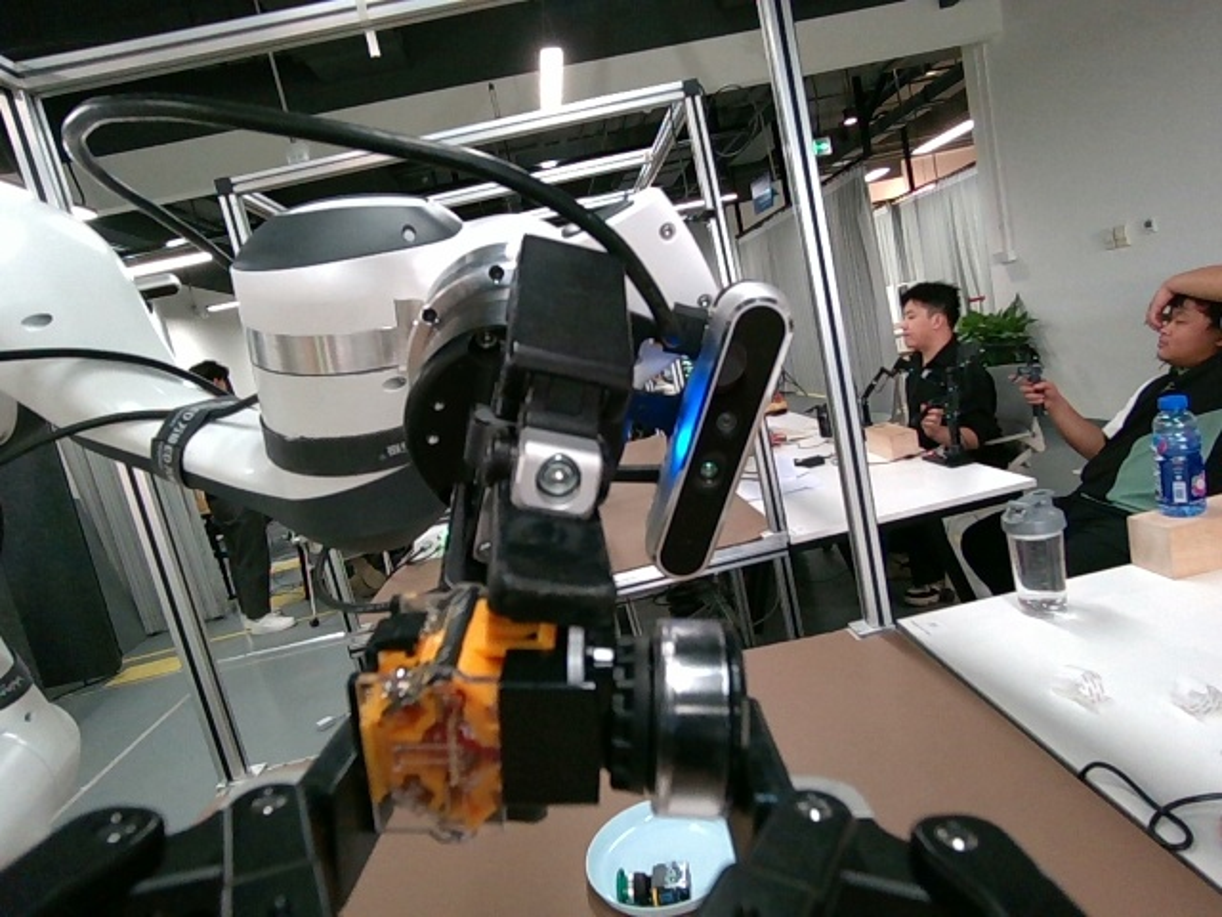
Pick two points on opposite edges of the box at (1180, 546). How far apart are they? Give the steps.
Real span ≈ 10.0 cm
Endpoints: (1174, 517), (1187, 575)
Span in pixels = sqrt((1187 - 1174)^2 + (575 - 517)^2) = 59 px
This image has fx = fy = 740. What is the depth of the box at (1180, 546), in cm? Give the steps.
Depth = focal length * real span / span in pixels = 740 * 10.0 / 59 = 125.4 cm
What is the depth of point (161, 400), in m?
0.405
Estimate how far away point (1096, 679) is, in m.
1.014
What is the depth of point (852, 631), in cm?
131.5
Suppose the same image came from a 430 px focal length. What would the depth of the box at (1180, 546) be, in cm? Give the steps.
Depth = focal length * real span / span in pixels = 430 * 10.0 / 59 = 72.9 cm
